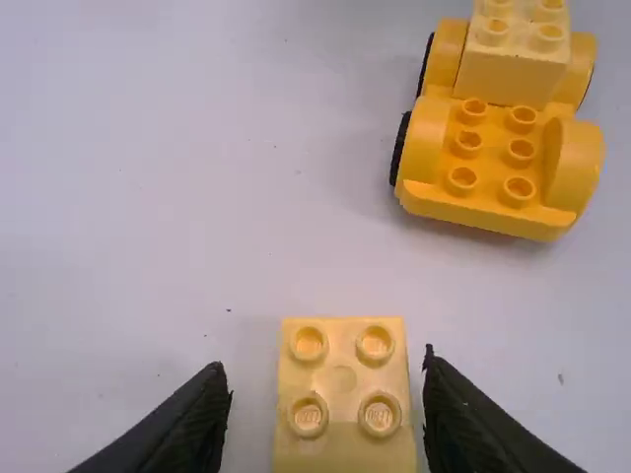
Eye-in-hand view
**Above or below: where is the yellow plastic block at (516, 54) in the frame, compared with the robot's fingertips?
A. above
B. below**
A

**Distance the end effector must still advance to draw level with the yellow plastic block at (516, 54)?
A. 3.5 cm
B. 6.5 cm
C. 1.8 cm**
B

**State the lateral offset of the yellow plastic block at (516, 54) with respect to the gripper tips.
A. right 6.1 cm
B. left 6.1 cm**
A

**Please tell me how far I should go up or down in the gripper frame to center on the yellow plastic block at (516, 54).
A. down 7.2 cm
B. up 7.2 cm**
B

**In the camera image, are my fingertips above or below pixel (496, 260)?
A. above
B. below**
B

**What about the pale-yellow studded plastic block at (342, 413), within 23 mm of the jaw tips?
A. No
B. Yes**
B

